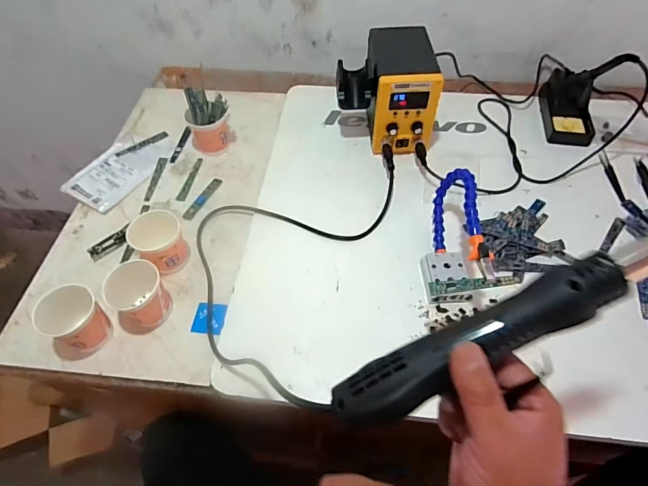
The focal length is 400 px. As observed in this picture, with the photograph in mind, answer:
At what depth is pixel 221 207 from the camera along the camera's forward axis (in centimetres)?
64.4

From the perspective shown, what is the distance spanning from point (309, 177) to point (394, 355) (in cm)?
48.6

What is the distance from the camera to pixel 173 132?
0.754 meters

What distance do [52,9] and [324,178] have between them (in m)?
0.677

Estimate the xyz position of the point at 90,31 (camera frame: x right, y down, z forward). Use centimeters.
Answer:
(-49.2, -44.1, 86.7)

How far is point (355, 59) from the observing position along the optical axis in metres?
0.921

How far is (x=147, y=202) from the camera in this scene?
654 millimetres

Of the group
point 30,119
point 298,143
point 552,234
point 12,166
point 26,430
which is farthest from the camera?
point 12,166

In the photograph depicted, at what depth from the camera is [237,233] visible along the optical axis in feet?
1.976

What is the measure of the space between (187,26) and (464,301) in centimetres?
76.8

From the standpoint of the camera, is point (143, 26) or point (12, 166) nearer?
point (143, 26)

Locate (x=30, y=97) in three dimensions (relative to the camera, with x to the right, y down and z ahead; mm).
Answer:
(-760, -372, 1055)

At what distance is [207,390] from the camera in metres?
0.475

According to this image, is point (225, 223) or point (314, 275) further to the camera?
point (225, 223)

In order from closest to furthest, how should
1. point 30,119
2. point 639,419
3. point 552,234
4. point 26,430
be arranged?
point 639,419 → point 552,234 → point 26,430 → point 30,119

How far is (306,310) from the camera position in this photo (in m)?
0.526

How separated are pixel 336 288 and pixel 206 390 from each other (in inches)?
8.33

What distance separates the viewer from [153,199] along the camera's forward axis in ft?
2.172

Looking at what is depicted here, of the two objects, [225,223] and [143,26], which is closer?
[225,223]

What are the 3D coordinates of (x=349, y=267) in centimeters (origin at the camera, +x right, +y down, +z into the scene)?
(3.5, 3.6, 56.4)

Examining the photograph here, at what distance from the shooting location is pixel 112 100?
100.1 cm

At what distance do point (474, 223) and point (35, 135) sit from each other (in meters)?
1.238

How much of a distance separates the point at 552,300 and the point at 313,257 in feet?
1.209
